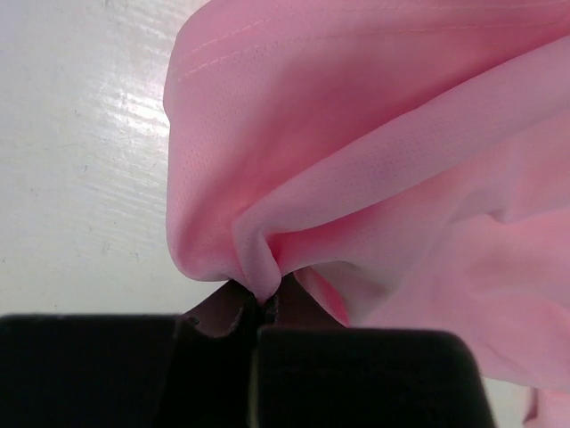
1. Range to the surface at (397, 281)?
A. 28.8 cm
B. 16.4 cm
B. 16.4 cm
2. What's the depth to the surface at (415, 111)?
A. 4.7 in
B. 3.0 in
A. 4.7 in
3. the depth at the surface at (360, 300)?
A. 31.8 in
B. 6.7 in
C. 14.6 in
B. 6.7 in
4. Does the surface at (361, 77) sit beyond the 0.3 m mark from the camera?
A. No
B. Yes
A. No
